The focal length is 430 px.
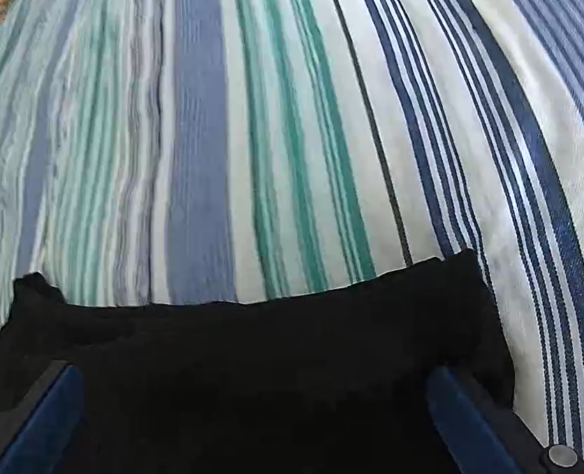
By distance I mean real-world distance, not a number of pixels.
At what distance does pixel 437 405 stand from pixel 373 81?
5.00 inches

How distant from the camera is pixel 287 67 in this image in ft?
0.672

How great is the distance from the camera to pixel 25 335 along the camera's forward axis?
11.89 inches

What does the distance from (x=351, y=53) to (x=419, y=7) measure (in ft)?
0.126

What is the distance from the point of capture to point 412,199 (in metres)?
0.149

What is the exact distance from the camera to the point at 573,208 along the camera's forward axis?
10.8cm

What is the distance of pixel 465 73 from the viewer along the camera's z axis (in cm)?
14.2

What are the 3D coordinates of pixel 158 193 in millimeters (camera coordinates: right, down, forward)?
(-82, -27, 257)

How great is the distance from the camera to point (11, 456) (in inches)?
2.58

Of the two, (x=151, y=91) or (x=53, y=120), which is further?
(x=53, y=120)

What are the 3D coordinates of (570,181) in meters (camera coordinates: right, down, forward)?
(0.085, -0.017, 0.110)

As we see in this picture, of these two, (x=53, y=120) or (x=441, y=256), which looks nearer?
(x=441, y=256)

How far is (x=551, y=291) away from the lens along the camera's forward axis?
109 millimetres

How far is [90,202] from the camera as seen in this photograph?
325 millimetres

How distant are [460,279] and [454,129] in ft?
0.176

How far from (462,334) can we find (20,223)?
1.676ft
